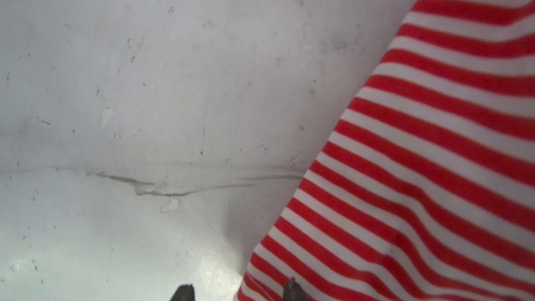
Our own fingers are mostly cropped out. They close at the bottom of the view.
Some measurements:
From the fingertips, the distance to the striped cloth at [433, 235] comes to 71 millimeters.
